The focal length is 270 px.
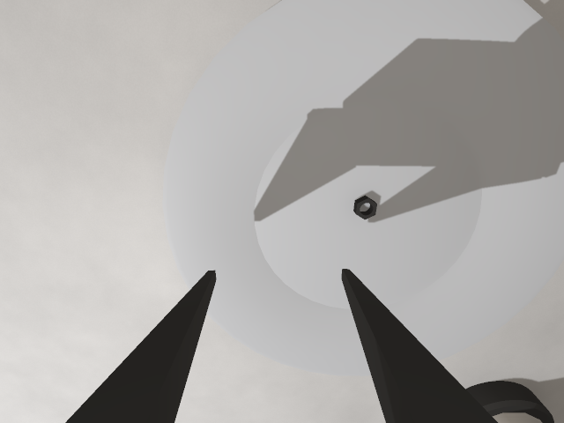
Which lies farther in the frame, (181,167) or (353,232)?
(353,232)

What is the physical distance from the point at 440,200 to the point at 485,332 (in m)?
0.110

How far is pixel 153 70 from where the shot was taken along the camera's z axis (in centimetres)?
15.4

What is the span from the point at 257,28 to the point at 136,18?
0.070 metres

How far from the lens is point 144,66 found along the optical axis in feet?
0.503

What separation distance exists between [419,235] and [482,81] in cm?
9.7

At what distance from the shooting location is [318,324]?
0.680 feet

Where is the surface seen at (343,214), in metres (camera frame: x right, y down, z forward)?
(0.041, 0.002, 0.180)

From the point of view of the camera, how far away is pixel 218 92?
0.144 meters

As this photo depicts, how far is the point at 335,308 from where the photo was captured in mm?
207

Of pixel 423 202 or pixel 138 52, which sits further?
pixel 423 202

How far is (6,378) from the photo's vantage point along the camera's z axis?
0.243 metres

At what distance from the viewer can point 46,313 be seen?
21.7cm

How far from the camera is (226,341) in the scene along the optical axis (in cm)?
22.6

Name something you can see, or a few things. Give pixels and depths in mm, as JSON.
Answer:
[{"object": "nut", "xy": [367, 212], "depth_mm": 175}]

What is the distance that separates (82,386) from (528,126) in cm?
39.8

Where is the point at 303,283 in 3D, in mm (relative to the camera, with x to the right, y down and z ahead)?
(16, 54, 200)
